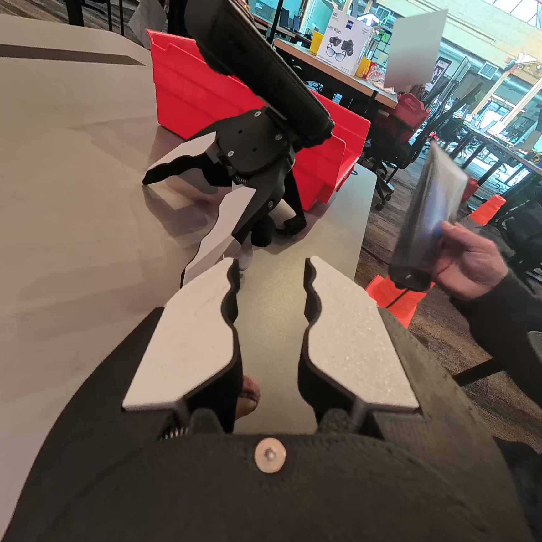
Q: Give me the depth of the point at (493, 82). A rough figure will do.
A: It's about 5.04 metres away.
Q: How much distance separates the camera from the table at (52, 207)? A rough figure will do.
A: The depth is 0.22 metres.
Q: How far away from the viewer does the point at (152, 35) sit? A rough figure will do.
A: 0.32 metres.
Q: Looking at this photo, what's the depth of the point at (240, 415)? A rough figure will do.
A: 0.15 metres.
Q: Now find how far the point at (240, 415) is from the table at (52, 207). A rough figure will do.
A: Just about 0.23 metres.
Q: Can you measure the point at (152, 35) to the point at (373, 351)? A rough figure will do.
A: Somewhere around 0.43 metres.
